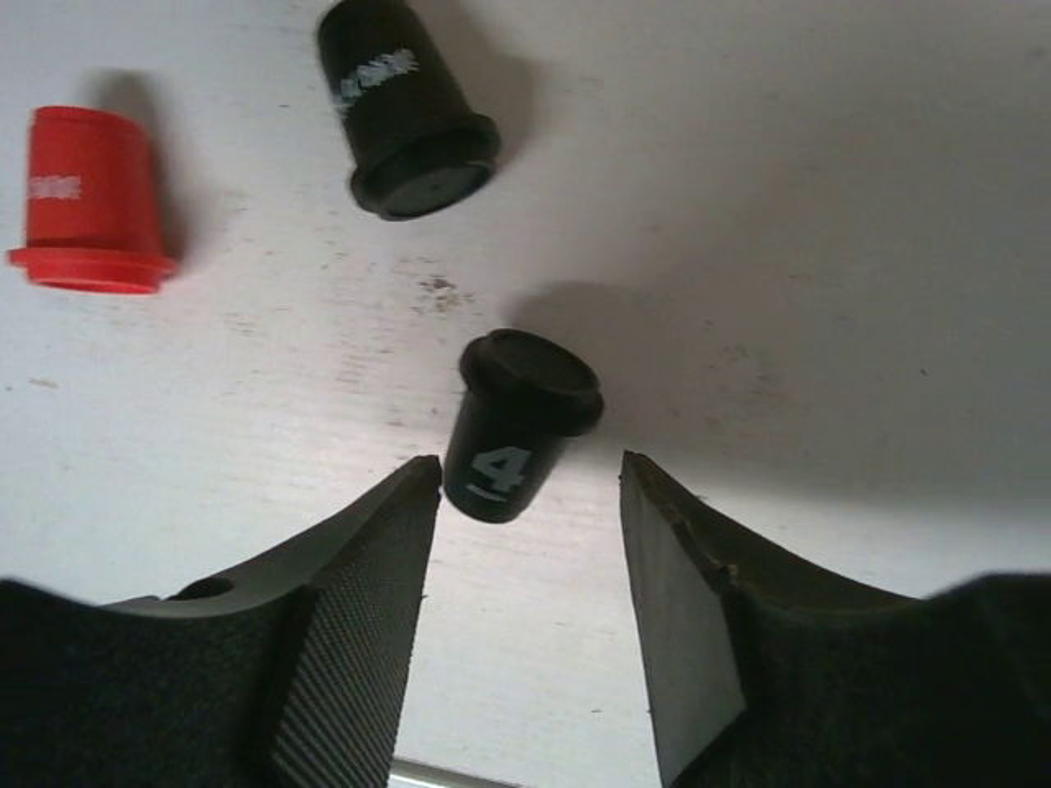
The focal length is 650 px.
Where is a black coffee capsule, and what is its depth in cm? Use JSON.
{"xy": [531, 398], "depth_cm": 14.0}
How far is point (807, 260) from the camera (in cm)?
15.3
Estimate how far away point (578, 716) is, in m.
0.198
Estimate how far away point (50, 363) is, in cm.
20.3
